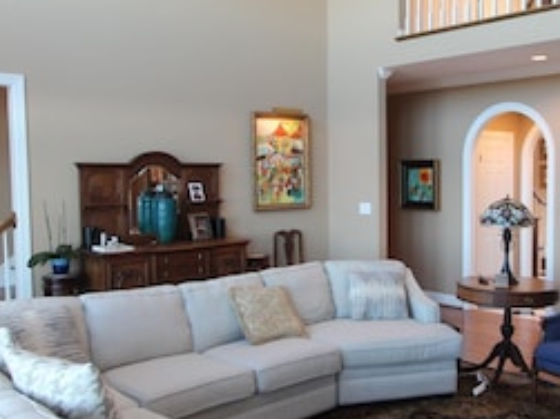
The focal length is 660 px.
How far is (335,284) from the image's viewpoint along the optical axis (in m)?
4.87

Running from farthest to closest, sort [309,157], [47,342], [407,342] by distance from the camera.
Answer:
[309,157] → [407,342] → [47,342]

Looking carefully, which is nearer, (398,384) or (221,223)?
(398,384)

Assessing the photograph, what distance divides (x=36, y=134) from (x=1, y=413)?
379 cm

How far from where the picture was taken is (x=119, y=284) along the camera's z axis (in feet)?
18.3

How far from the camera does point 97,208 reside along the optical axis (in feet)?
19.1

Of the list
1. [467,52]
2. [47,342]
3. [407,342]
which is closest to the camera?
[47,342]

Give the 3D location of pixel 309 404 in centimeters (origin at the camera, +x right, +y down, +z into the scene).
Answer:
(20, 121, 408)

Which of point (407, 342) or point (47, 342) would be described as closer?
point (47, 342)

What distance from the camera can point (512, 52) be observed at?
5400mm

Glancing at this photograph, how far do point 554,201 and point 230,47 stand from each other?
3.58 meters

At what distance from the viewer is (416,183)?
7927 millimetres

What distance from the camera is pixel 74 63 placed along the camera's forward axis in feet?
18.8

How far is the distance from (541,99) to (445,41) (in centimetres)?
152

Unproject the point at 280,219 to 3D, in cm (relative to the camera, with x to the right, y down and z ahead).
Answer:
(4, 11, 695)

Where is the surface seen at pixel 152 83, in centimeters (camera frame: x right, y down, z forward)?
(-109, -112, 614)

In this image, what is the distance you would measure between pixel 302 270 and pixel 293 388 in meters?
1.03

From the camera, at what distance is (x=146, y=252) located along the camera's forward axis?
5.69m

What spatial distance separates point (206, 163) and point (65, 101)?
4.49ft

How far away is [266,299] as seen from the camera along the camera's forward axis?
4354 millimetres

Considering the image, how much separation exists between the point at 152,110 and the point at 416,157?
3.33m

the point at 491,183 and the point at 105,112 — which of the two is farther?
the point at 491,183

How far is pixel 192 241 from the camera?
619 centimetres
